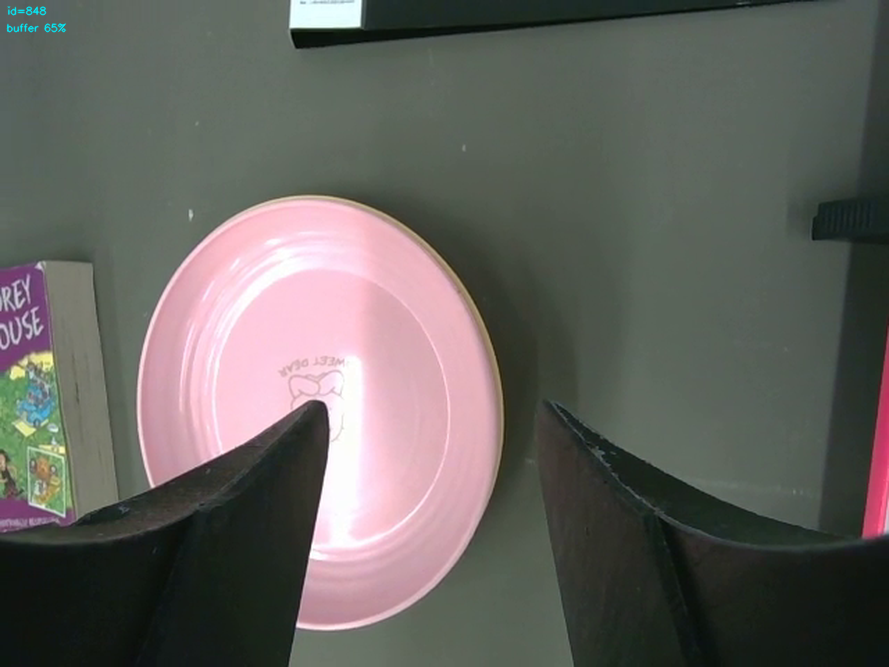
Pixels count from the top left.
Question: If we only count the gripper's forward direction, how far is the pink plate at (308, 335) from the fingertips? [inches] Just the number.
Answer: 3.7

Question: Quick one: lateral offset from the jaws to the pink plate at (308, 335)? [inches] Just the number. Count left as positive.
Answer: +2.5

